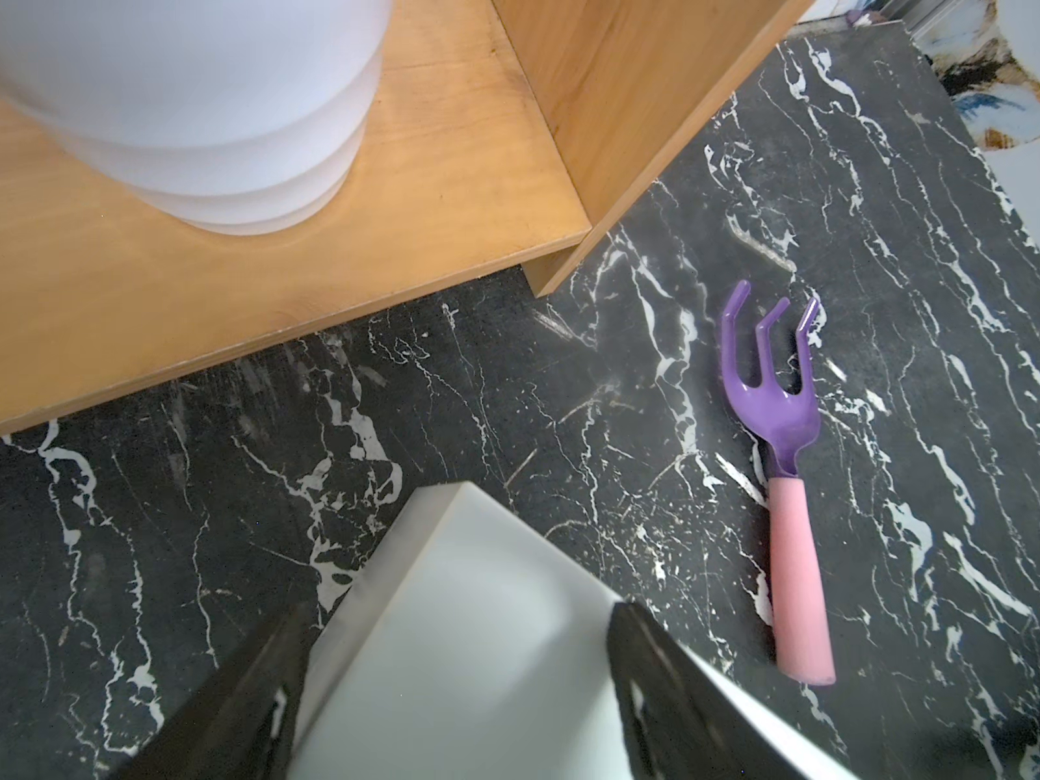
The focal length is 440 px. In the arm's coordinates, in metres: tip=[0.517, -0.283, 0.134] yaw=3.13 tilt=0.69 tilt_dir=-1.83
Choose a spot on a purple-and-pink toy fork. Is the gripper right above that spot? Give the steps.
Purple-and-pink toy fork: pixel (780, 415)
Going straight down, the gripper lands at: (462, 628)
Offset right in the image: about 0.222 m
Offset up in the image: about 0.064 m
Image right, in the arm's axes = (cos(yaw), sin(yaw)) = (cos(3.13), sin(3.13)) = (-1.000, 0.012)
Image up, in the arm's axes = (-sin(yaw), cos(yaw)) = (-0.012, -1.000)
Move = offset right * image right + offset up * image up = 0.222 * (-1.000, 0.012) + 0.064 * (-0.012, -1.000) = (-0.223, -0.061) m
Goal = tip + move = (0.517, -0.283) + (-0.223, -0.061) = (0.294, -0.344) m
Distance to move = sqrt((-0.223)^2 + (-0.061)^2) = 0.231 m
Lined up (within 0.02 m)? 0.231 >= 0.02, so no
